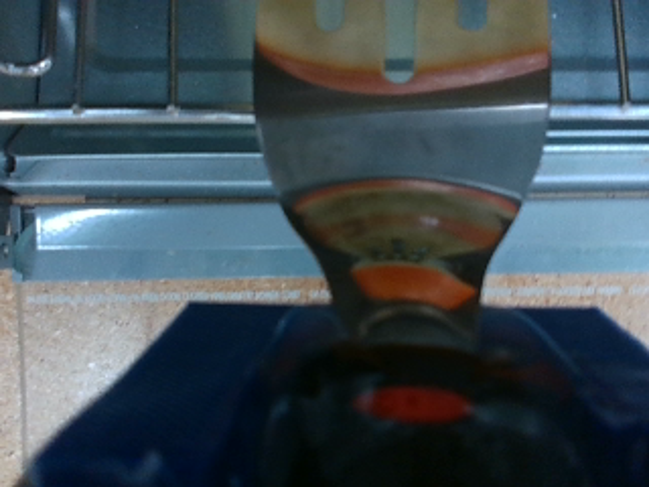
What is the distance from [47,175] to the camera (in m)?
0.170

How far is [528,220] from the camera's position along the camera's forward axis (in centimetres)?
18.5

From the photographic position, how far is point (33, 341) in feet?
0.807

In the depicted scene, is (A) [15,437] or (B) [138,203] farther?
(A) [15,437]

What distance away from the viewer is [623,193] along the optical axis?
0.597 ft

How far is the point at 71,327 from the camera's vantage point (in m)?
0.247

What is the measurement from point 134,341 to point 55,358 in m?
0.031

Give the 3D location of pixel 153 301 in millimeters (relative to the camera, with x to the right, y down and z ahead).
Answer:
(-73, 24, 249)

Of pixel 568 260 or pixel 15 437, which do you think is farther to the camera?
pixel 15 437

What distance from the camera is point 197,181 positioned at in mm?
172

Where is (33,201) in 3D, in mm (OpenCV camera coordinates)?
(-87, -12, 180)

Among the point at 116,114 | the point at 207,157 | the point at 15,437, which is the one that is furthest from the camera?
the point at 15,437

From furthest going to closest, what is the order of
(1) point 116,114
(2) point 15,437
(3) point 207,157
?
(2) point 15,437 > (3) point 207,157 > (1) point 116,114

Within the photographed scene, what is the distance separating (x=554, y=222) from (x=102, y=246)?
0.133 metres

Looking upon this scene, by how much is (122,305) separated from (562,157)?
6.81 inches

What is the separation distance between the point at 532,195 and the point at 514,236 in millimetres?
13

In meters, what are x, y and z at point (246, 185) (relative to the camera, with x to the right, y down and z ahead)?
(-0.025, -0.016, 0.174)

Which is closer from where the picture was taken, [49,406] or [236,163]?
[236,163]

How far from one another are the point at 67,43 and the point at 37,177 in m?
0.052

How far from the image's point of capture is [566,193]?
7.19 inches

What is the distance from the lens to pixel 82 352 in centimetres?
24.6

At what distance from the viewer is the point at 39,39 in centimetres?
13.2
